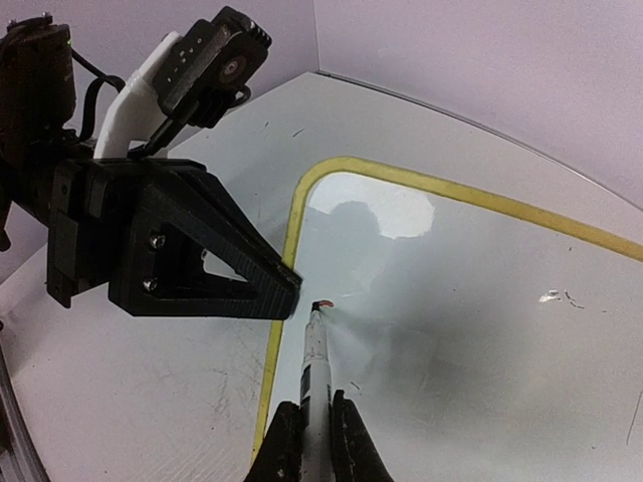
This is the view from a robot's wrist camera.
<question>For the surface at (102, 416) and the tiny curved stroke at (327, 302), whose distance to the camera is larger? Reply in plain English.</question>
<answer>I'd go with the surface at (102, 416).</answer>
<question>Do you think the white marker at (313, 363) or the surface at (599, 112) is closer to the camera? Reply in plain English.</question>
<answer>The white marker at (313, 363) is closer.</answer>
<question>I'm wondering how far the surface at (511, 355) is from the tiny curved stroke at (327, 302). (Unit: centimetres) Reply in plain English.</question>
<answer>Roughly 8.0 cm.</answer>
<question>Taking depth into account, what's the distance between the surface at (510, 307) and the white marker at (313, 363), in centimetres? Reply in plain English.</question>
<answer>Somewhere around 7.5 cm.</answer>
